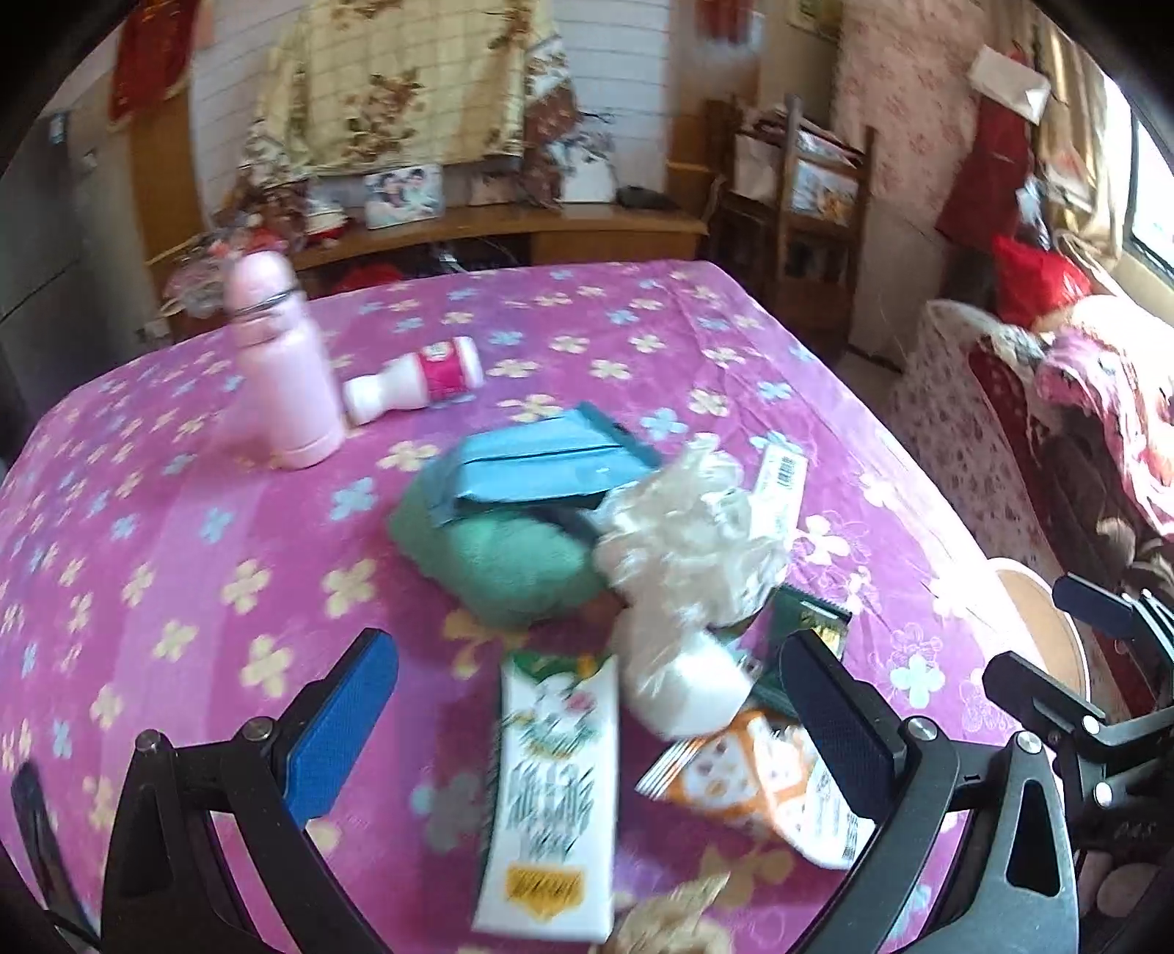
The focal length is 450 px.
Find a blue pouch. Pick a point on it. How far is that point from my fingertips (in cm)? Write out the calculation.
Where the fingertips would meet: at (585, 621), depth ≈ 13.1 cm
Blue pouch: at (536, 470), depth ≈ 23.4 cm
Ahead = object depth - fingertip depth = 23.4 - 13.1 = 10.3 cm
Right of the fingertips ≈ -2.5 cm
Down from the fingertips ≈ -5.3 cm
Straight-line distance = √(ahead² + right² + down²) = √(10.3² + (-2.5)² + (-5.3)²) = 11.9 cm
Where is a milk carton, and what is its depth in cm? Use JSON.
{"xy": [546, 800], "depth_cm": 13.6}
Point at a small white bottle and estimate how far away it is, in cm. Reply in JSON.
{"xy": [417, 381], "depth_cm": 32.9}
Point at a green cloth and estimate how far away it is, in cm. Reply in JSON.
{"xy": [498, 558], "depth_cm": 20.1}
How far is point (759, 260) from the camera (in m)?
1.196
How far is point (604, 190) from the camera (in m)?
1.309
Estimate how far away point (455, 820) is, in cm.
15.6
